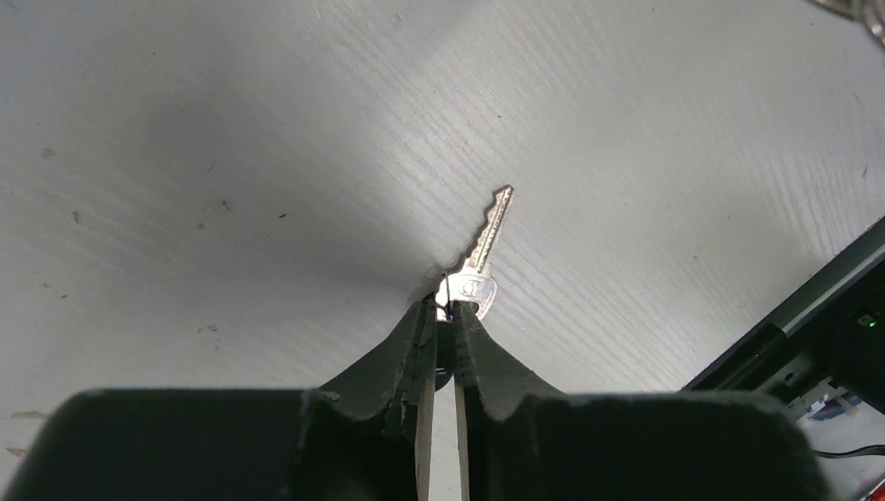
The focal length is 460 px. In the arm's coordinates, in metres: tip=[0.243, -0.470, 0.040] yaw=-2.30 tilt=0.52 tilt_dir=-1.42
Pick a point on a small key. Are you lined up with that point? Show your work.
Small key: pixel (469, 286)
Where the gripper would land: (433, 292)
Offset right in the picture ≈ 0.011 m
Offset up in the picture ≈ 0.002 m
Picture right, in the arm's axes = (cos(yaw), sin(yaw)) = (cos(-2.30), sin(-2.30)) = (-0.666, -0.746)
Picture up, in the arm's axes = (-sin(yaw), cos(yaw)) = (0.746, -0.666)
Move = offset right × picture right + offset up × picture up = 0.011 × (-0.666, -0.746) + 0.002 × (0.746, -0.666) = (-0.006, -0.010) m
New position = tip + move = (0.243, -0.470) + (-0.006, -0.010) = (0.237, -0.480) m
Length of the move = √((-0.006)² + (-0.010)²) = 0.012 m
Lined up (within 0.02 m)? 0.012 < 0.02, so yes
